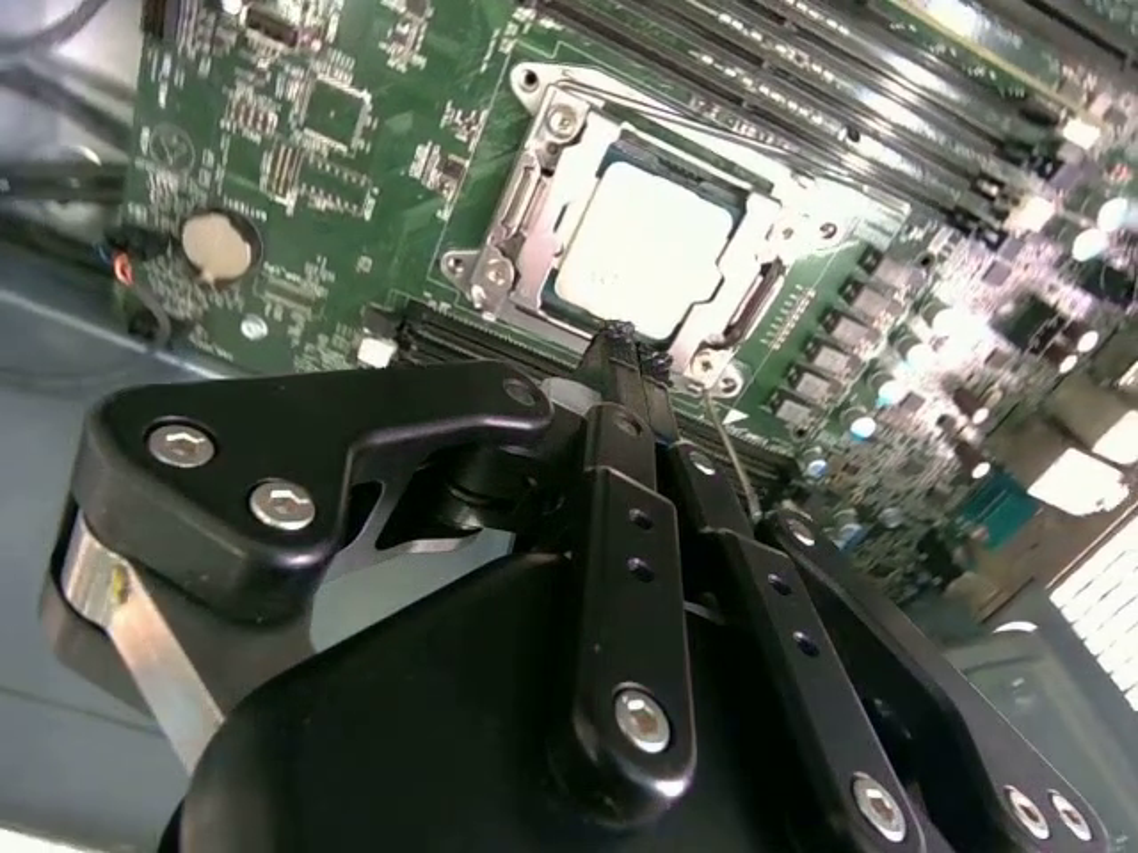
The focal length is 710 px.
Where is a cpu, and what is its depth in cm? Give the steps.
Pixel: (649, 249)
Opposite edges: (582, 224), (716, 287)
Apparent size = sqrt((716 - 582)^2 + (287 - 224)^2) = 148 px
Real size ≈ 4.3 cm
Depth = focal length * real size / apparent size = 710 * 4.3 / 148 = 20.6 cm
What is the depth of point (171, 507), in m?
0.066
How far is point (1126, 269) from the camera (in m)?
0.204
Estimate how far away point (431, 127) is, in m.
0.192
